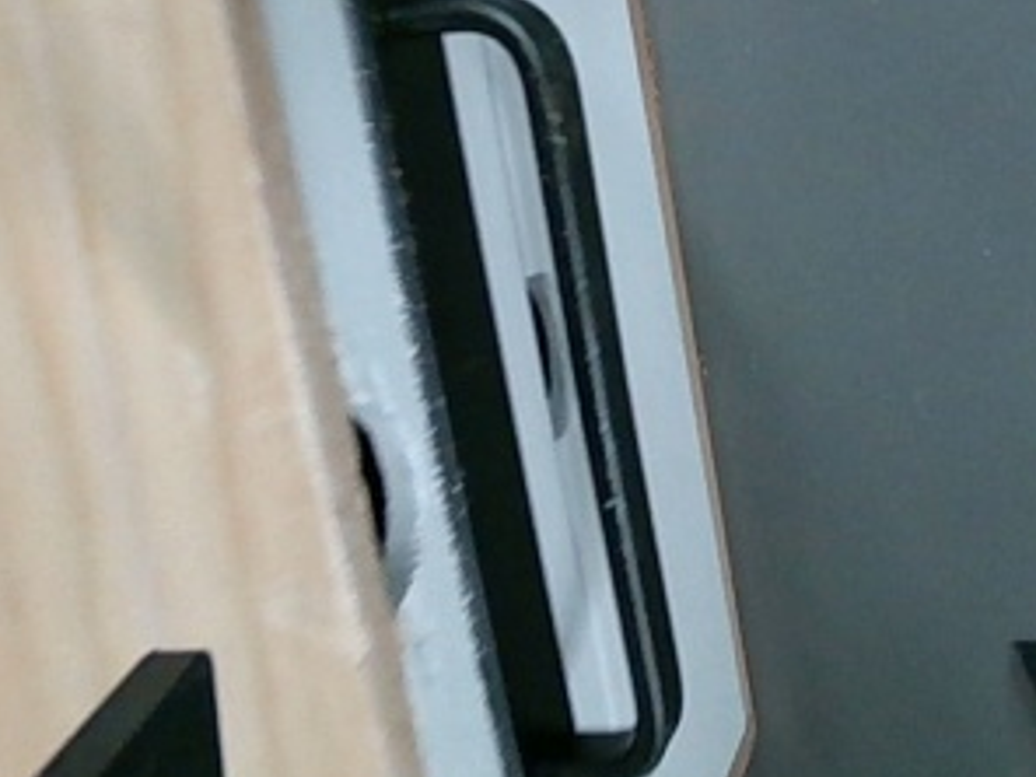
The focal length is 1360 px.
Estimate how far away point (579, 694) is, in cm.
29.3
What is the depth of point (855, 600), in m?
0.44
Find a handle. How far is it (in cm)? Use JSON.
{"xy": [572, 764], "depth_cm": 28.6}
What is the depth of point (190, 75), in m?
0.21
